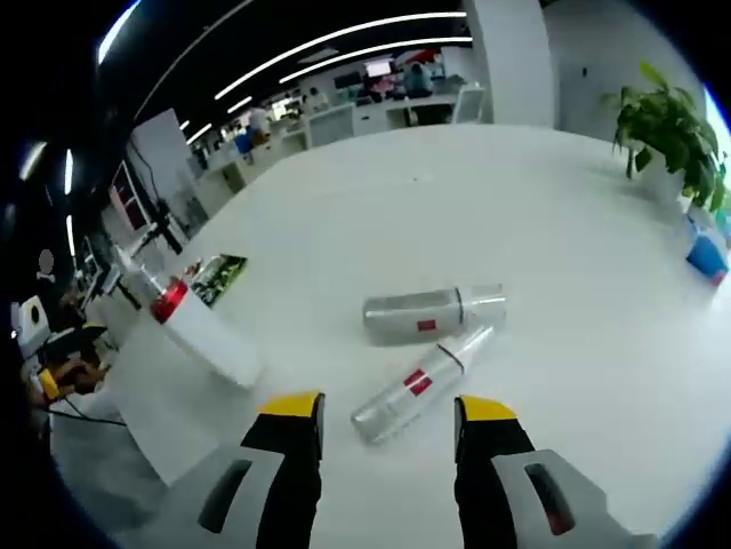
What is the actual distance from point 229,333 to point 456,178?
1.428ft

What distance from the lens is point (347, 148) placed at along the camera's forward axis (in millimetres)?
770

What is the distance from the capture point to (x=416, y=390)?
0.496 feet

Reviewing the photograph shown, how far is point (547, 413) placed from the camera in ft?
0.43

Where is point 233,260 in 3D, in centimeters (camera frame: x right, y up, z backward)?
(-27.6, 4.8, -39.5)

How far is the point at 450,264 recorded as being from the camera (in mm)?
262

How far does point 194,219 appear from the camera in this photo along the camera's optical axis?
3.14 meters

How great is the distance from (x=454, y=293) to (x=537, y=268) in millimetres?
117

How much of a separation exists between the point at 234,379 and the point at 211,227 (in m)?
0.64

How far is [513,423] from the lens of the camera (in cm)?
6.6

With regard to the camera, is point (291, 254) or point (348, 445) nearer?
point (348, 445)

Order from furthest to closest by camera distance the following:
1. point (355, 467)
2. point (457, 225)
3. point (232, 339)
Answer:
point (457, 225), point (232, 339), point (355, 467)

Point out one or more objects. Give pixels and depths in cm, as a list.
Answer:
- white table (548, 217): 28.1 cm
- slim tube (416, 384): 15.3 cm
- stubby bottle (432, 313): 19.8 cm

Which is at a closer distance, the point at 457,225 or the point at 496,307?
the point at 496,307

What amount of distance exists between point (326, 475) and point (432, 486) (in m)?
0.08

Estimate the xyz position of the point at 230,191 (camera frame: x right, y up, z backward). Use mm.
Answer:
(-2440, 1531, -3174)

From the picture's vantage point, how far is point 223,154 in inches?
98.83

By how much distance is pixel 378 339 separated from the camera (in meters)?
0.22
